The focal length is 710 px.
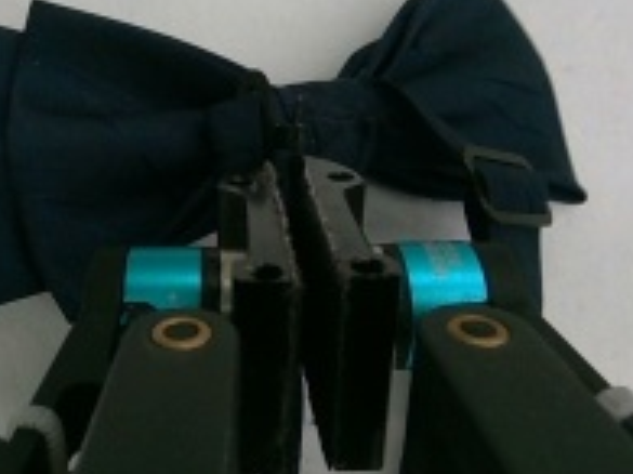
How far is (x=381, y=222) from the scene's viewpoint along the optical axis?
130 millimetres

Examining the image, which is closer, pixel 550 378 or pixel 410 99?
pixel 550 378

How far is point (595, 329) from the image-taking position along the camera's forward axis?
0.147 m

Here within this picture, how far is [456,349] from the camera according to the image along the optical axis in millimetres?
70

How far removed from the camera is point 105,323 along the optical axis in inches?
3.04

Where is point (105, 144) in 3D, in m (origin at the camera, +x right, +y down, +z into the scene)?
(-0.033, -0.014, 0.106)

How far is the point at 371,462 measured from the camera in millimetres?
86

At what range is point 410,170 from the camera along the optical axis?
4.88 inches

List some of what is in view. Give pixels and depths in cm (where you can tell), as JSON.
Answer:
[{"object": "bow tie", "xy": [173, 137]}, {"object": "small buckle", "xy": [508, 186], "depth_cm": 10.7}]

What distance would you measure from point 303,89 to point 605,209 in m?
0.073

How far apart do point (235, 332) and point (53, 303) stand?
0.167ft

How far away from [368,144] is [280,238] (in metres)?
0.039

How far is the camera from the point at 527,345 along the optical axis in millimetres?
71

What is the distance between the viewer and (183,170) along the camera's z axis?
10.9 centimetres

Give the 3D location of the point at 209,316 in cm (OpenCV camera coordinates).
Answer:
(-1.1, 0.8, 7.1)

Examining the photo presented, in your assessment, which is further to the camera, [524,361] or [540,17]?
[540,17]

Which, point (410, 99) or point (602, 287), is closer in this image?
point (410, 99)
